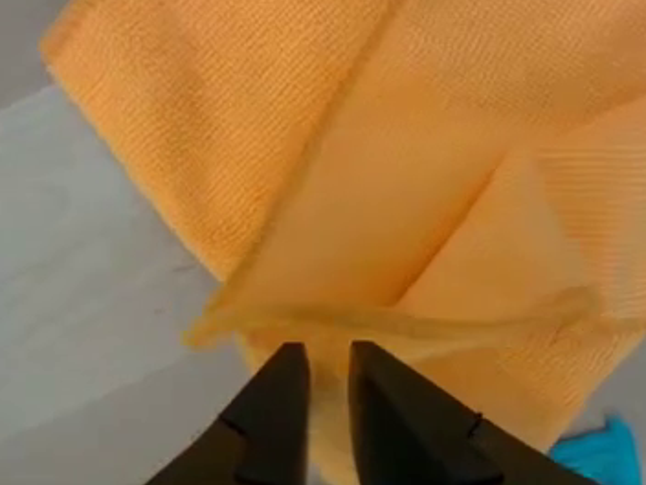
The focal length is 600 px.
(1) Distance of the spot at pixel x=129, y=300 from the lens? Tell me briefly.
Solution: It's roughly 7.2 inches from the lens.
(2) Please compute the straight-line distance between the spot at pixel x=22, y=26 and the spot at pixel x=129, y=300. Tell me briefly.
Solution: It's about 3.4 inches.
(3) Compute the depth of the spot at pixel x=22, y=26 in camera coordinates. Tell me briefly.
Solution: It's 6.7 inches away.
